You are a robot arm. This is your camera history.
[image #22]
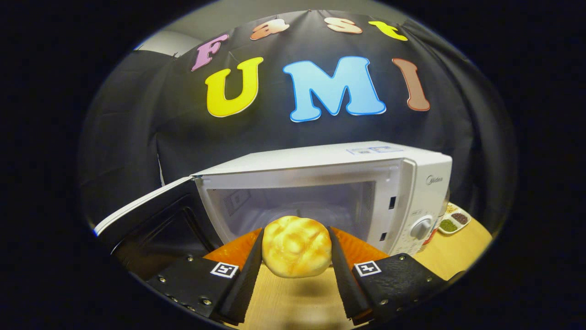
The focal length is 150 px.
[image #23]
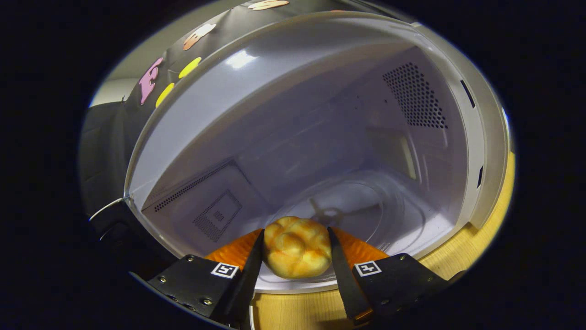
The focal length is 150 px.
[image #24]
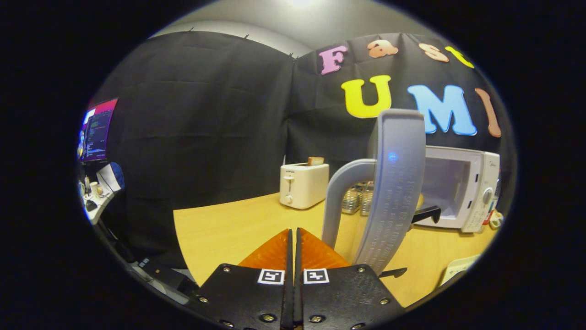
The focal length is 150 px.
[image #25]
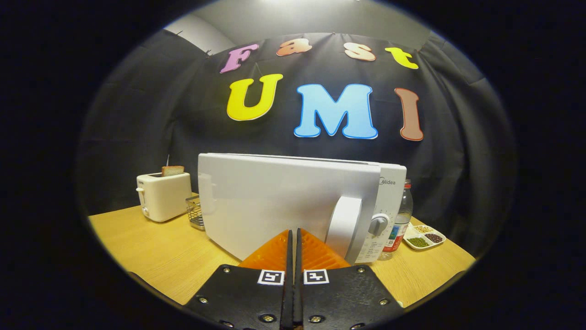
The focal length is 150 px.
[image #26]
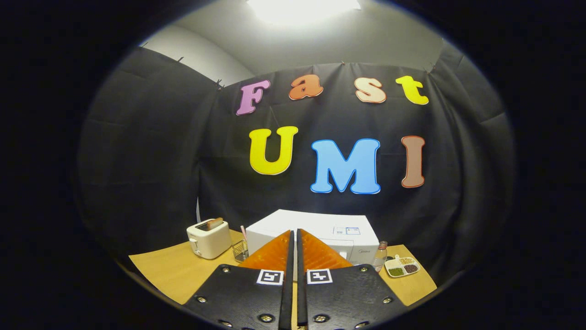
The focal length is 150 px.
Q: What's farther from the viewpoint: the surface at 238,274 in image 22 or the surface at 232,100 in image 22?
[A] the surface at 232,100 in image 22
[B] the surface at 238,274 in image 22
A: A
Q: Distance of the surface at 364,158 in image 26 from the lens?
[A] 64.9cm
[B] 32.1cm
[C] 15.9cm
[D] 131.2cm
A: A
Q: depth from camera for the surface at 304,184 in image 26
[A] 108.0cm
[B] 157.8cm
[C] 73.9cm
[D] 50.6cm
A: C
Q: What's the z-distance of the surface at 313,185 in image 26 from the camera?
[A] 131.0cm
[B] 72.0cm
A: B
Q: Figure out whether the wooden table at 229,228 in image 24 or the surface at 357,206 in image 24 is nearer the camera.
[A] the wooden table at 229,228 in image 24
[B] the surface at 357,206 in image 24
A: A
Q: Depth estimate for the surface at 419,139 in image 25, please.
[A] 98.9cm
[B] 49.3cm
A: B
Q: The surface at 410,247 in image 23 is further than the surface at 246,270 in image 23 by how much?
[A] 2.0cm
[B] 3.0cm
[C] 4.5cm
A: C
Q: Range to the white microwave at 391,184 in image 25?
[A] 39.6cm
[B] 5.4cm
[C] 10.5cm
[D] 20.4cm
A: D
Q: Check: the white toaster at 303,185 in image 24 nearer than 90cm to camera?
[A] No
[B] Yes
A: B
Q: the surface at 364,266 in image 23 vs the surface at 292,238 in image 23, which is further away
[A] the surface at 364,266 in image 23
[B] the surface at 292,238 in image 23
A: B
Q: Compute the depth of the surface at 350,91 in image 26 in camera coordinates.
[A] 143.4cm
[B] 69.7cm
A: B
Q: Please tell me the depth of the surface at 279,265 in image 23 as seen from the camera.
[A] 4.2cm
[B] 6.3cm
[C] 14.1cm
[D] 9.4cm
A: D
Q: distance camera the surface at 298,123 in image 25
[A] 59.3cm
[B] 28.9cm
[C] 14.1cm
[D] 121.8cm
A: A
